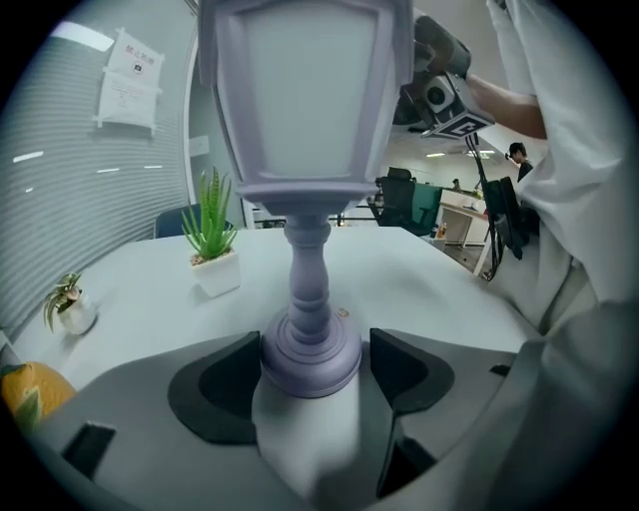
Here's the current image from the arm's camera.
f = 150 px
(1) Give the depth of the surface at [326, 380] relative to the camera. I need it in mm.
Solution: 73 mm
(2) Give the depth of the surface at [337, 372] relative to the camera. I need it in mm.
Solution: 76 mm
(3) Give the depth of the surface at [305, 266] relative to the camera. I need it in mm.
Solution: 75 mm
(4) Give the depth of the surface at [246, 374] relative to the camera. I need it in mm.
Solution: 62 mm
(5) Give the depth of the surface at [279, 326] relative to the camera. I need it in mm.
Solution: 98 mm
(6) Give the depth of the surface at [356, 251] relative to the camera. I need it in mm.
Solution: 271 mm
